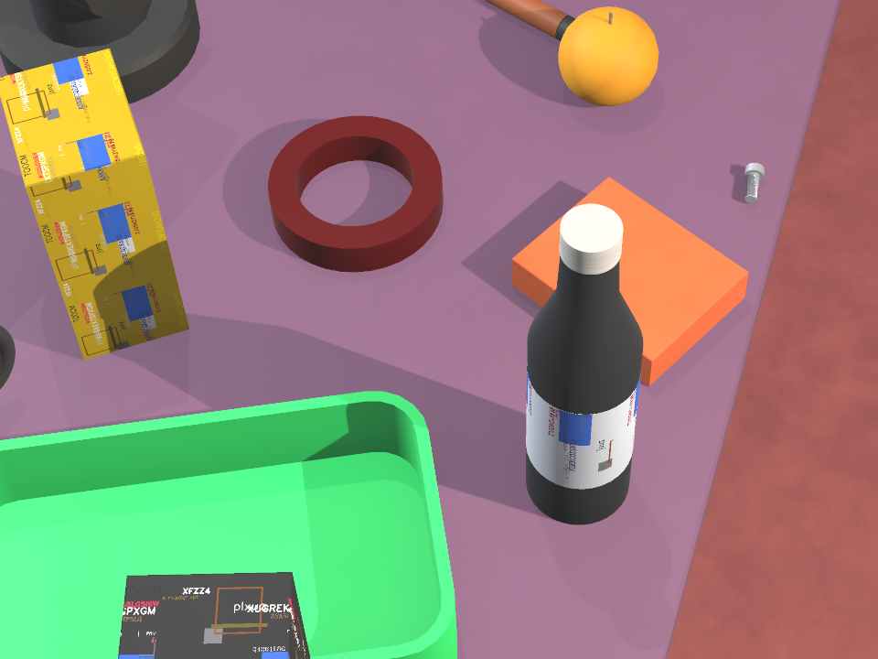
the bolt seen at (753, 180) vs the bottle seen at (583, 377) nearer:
The bottle.
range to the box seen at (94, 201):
99 centimeters.
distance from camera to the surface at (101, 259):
103 centimeters.
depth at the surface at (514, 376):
108 centimeters.
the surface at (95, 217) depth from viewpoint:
100 centimeters.
